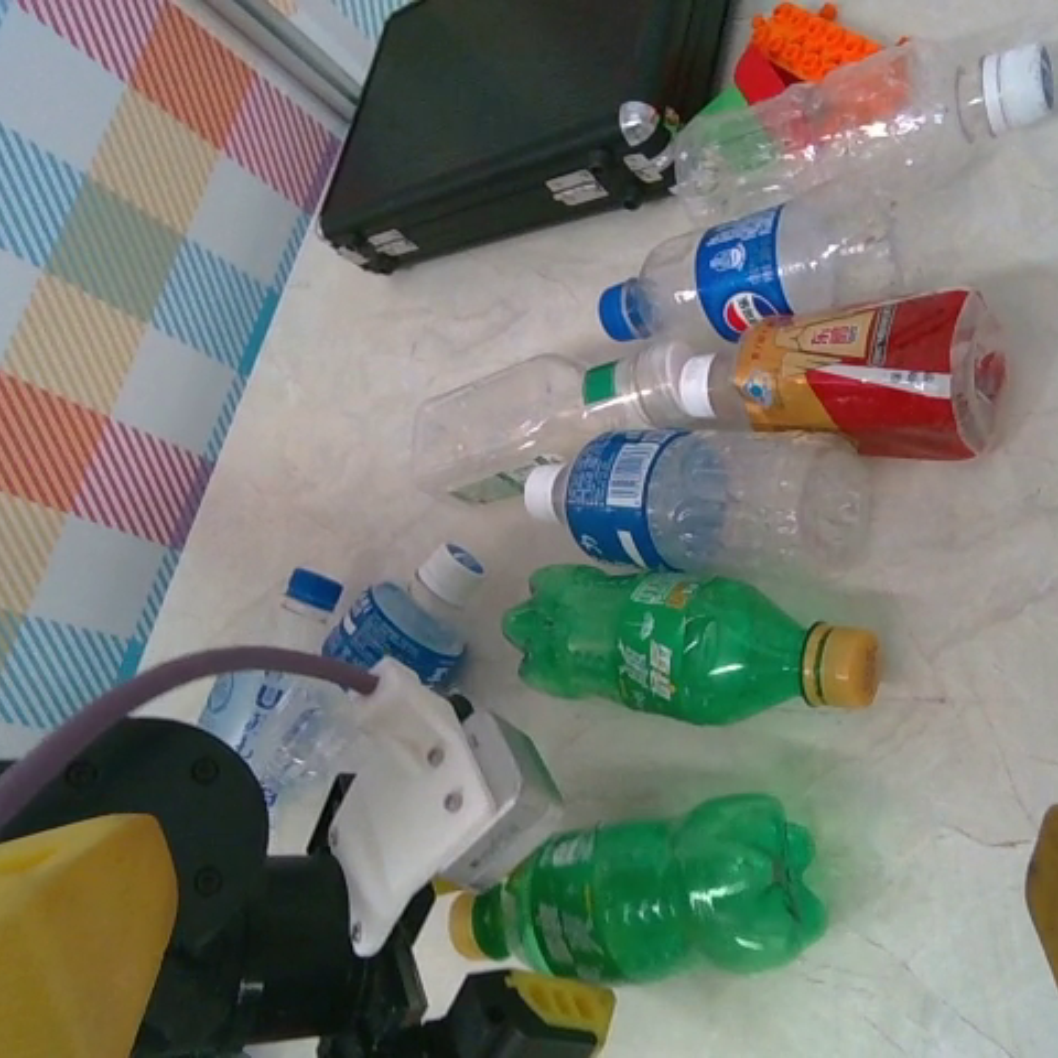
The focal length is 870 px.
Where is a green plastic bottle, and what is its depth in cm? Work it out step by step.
Location: (627, 902)
Opposite edges: (619, 825), (650, 978)
Size in pixels = √((650 - 619)² + (978 - 825)²) = 156 px
Physical size ≈ 5.4 cm
Distance from the camera = focal length · physical size / size in pixels = 870 · 5.4 / 156 = 30.1 cm
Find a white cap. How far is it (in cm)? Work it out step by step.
Location: (1019, 82)
Opposite edges: (1011, 51), (1026, 124)
Size in pixels = √((1026 - 1011)² + (124 - 51)²) = 75 px
Physical size ≈ 2.9 cm
Distance from the camera = focal length · physical size / size in pixels = 870 · 2.9 / 75 = 33.6 cm
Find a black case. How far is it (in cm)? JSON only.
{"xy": [486, 137], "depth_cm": 52.3}
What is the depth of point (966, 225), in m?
0.383
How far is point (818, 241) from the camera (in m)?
0.365
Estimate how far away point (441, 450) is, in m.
0.467
